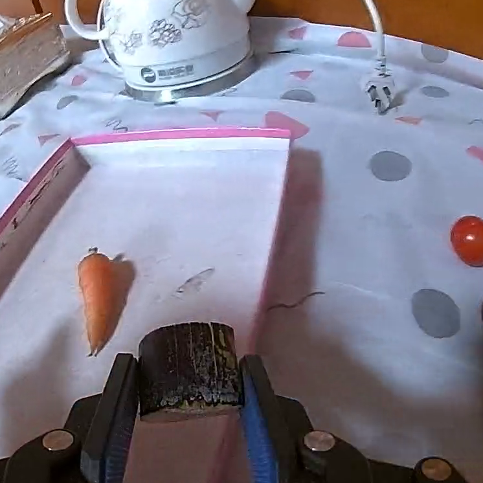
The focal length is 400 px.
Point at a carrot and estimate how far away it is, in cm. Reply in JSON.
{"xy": [96, 278], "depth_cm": 21.7}
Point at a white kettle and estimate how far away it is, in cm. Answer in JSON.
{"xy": [175, 24], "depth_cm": 32.3}
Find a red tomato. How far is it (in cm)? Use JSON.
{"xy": [474, 240], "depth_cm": 17.8}
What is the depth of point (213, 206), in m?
0.259
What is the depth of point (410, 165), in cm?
24.4
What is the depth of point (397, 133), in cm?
26.1
